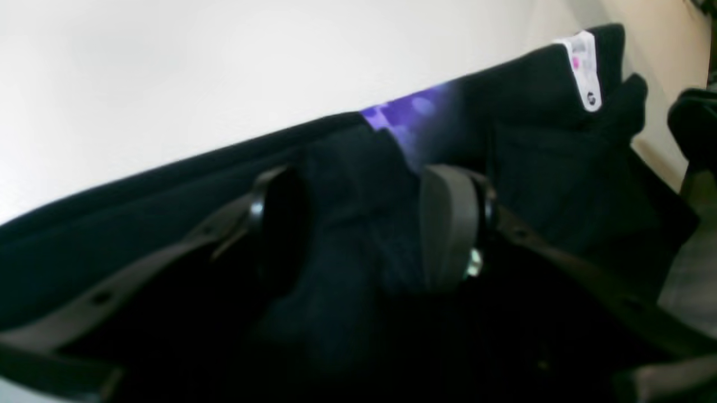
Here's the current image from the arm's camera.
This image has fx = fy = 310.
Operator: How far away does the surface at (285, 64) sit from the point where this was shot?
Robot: 13.3 centimetres
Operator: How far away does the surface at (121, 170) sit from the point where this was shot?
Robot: 10.0 centimetres
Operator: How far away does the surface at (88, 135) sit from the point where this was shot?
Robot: 9.9 centimetres
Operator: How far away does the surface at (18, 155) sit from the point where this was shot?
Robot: 9.1 centimetres
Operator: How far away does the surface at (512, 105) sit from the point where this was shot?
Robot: 17.5 centimetres
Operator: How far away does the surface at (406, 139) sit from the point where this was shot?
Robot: 14.5 centimetres
